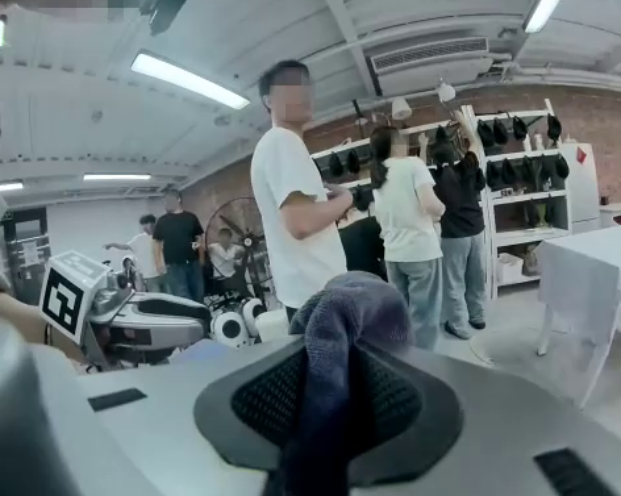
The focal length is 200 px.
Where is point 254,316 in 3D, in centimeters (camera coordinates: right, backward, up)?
(-59.8, -205.3, -72.2)

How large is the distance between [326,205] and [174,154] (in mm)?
4043

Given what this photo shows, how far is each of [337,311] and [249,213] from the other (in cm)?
185.5

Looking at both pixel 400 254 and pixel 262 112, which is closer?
pixel 400 254

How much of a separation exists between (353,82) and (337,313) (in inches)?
117.98

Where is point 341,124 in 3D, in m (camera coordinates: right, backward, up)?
(0.407, -2.513, 1.750)

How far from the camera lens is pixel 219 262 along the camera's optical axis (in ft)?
8.909

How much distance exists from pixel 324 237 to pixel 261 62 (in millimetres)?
2202

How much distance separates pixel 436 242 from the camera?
35.93 inches

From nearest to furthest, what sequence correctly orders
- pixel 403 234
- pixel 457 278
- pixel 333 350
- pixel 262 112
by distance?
pixel 333 350
pixel 403 234
pixel 457 278
pixel 262 112

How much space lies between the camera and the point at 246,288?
273.3 cm

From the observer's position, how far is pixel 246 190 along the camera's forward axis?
136.67 inches

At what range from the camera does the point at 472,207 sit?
43.86 inches

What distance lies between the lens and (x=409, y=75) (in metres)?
1.605

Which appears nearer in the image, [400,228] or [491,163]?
[400,228]

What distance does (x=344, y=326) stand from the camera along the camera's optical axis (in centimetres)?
9.3

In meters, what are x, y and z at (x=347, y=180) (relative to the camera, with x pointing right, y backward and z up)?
(0.398, -2.063, 0.729)

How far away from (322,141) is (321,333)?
3046 mm

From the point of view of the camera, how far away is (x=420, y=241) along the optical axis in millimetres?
910

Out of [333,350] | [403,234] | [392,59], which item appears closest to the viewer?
[333,350]

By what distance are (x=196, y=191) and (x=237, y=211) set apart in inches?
124.57

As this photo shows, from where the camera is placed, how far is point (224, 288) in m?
2.757

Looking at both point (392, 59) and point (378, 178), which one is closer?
point (378, 178)
